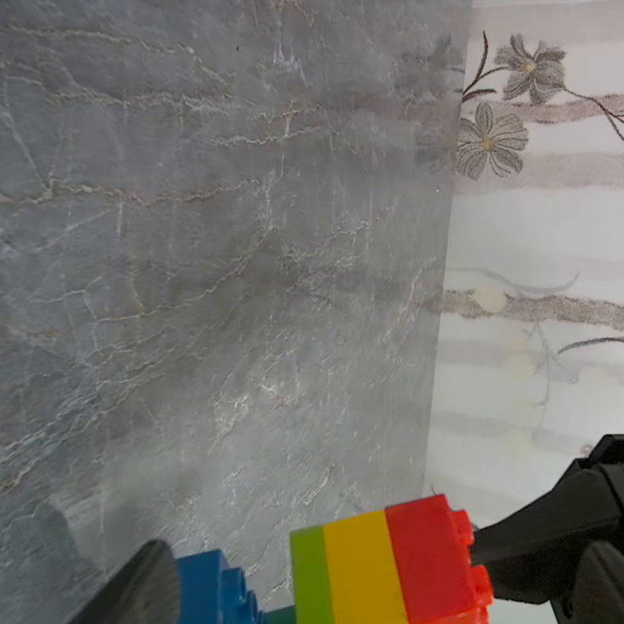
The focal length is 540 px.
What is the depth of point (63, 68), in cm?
14.8
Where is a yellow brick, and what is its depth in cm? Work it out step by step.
Location: (365, 577)
Edges: (331, 595), (400, 582)
Size in pixels = sqrt((400 - 331)^2 + (595 - 582)^2) = 70 px
Actual size: about 1.9 cm
Distance = focal length * actual size / size in pixels = 540 * 1.9 / 70 = 14.7 cm
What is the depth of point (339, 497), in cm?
39.2
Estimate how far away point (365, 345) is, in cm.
42.3
